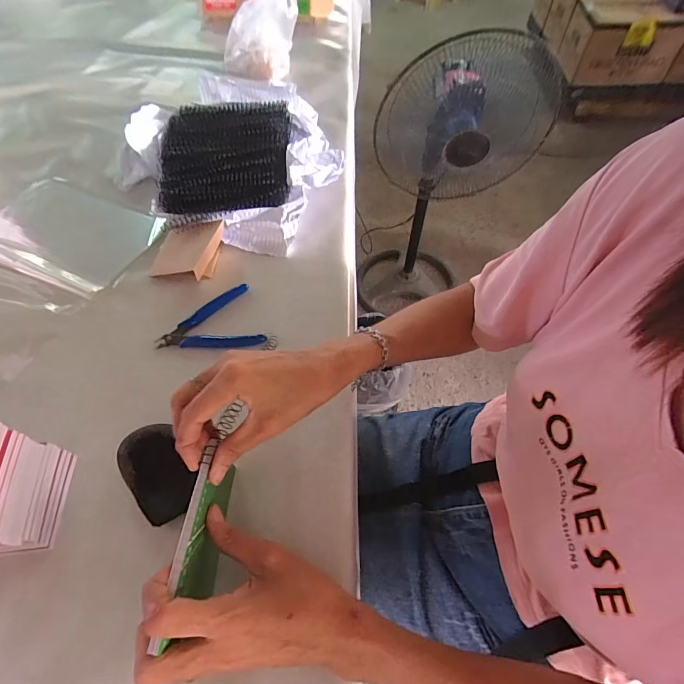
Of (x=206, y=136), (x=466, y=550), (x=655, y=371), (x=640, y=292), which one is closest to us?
(x=655, y=371)

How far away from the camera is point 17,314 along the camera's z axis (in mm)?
447

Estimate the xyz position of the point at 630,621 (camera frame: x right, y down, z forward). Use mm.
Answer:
(163, 158, 221)

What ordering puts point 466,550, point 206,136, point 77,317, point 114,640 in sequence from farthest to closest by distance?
point 206,136 > point 77,317 > point 466,550 > point 114,640

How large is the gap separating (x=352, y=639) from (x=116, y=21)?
141.2cm

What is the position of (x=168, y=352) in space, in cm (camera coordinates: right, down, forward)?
(-19.4, 1.1, 43.8)

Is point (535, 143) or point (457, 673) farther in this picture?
point (535, 143)

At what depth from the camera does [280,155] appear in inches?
20.69

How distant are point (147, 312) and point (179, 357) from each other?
0.276ft

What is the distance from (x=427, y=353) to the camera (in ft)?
1.309

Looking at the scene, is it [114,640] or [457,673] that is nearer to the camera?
[457,673]

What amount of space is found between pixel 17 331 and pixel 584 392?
55.6 centimetres

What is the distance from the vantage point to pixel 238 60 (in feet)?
2.489

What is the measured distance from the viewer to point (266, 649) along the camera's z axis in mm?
253

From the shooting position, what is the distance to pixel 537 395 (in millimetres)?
308

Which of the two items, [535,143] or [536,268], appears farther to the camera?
[535,143]

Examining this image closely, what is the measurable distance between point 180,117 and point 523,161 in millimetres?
760

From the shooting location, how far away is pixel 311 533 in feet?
1.099

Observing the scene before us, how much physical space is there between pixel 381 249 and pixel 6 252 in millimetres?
1204

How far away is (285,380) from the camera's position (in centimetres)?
29.6

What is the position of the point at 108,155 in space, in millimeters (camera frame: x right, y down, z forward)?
(-374, -298, 626)

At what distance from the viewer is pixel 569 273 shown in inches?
11.40

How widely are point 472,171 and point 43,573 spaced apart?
993 millimetres
